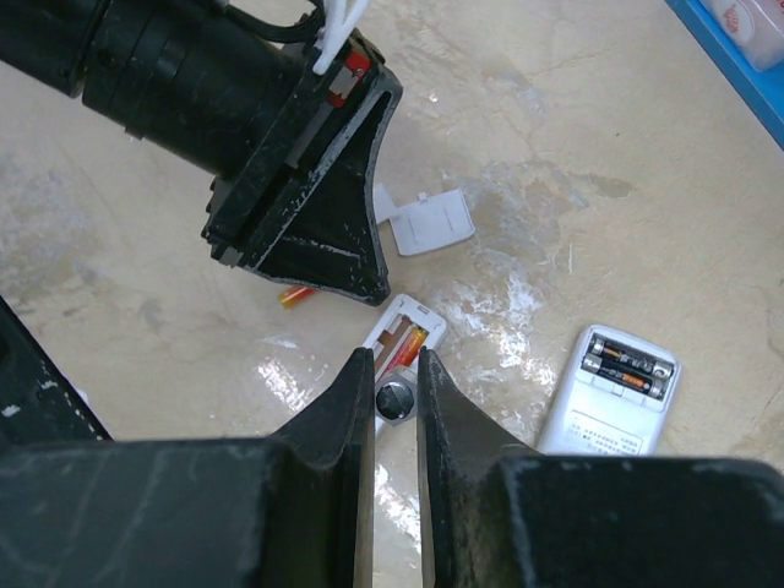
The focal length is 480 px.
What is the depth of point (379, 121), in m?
0.178
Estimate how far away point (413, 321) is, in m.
0.273
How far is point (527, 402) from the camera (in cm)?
27.6
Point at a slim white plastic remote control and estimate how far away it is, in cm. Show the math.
Position in the image: (614, 401)
Edges: (561, 384), (663, 422)
Size in pixels = √((663 - 561)² + (422 - 384)²) = 109 px
Real size ≈ 5.4 cm
Depth = focal length · real size / size in pixels = 480 · 5.4 / 109 = 23.8 cm
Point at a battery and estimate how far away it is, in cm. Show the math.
Position in the image: (608, 349)
Edges: (590, 343), (672, 373)
Size in pixels = √((672 - 590)² + (373 - 343)²) = 87 px
Real size ≈ 4.5 cm
Depth = focal length · real size / size in pixels = 480 · 4.5 / 87 = 24.8 cm
